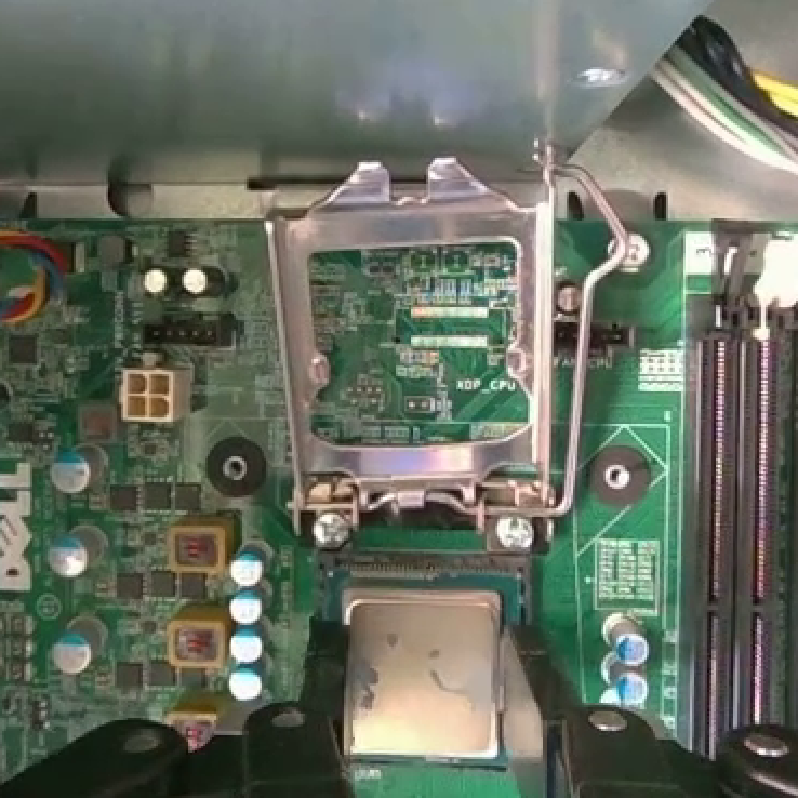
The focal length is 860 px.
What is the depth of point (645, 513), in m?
0.168
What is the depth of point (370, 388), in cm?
17.0
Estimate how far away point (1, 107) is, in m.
0.116
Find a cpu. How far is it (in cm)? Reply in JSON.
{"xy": [424, 665], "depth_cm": 16.3}
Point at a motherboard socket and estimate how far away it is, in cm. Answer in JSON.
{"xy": [424, 574], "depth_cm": 16.6}
